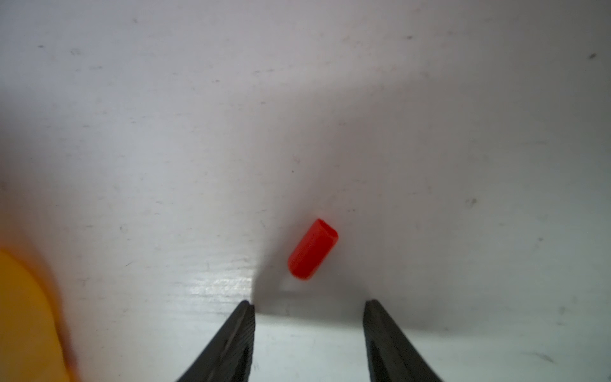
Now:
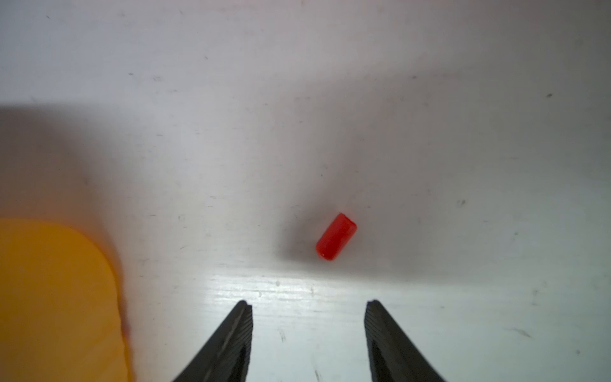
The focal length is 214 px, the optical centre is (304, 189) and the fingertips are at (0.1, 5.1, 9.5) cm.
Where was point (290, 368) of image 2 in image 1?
out of view
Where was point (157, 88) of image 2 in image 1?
[78, 66]
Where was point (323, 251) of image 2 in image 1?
[297, 268]
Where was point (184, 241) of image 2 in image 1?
[129, 256]
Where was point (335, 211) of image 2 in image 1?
[311, 217]
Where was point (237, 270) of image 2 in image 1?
[196, 289]
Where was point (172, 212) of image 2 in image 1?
[112, 222]
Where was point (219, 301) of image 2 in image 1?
[177, 326]
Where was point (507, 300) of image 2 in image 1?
[528, 319]
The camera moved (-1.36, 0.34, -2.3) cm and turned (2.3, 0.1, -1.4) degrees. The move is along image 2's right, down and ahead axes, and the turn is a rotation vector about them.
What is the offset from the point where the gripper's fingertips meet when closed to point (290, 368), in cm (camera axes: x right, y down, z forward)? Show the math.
Same point in image 1: out of view, so can't triangulate
Estimated depth ≈ 12.6 cm
Right of the camera ≈ -0.9 cm
Down from the camera ≈ 9.8 cm
Offset = (right, down, depth) − fingertips = (-0.9, 9.8, 12.6) − (0.1, 5.1, 9.5) = (-1.0, 4.7, 3.1) cm
Would the fingertips close on that exact spot? no
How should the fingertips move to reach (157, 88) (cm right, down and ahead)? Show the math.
Same point in image 1: (78, 66)
Lens distortion: small
Corrected for the turn = (78, 66) rotated by (-2.3, -0.1, 1.4) degrees = (85, 72)
Shift in x = 85 − 157 = -72 px
Pixels from centre = 85 − 304 = -219 px
Depth = (focal length × move right − pixels from centre × move ahead) / shift = (214 × (-1.36) − (-219) × (-2.3)) / (-72) = (-291.04 − 503.7) / (-72) = -794.74 / (-72) = 11.0 cm
Right of the camera ≈ -7.6 cm
Down from the camera ≈ -4.8 cm
Offset = (right, down, depth) − fingertips = (-7.6, -4.8, 11.0) − (0.1, 5.1, 9.5) = (-7.7, -9.9, 1.5) cm
Would the fingertips close on that exact spot? no
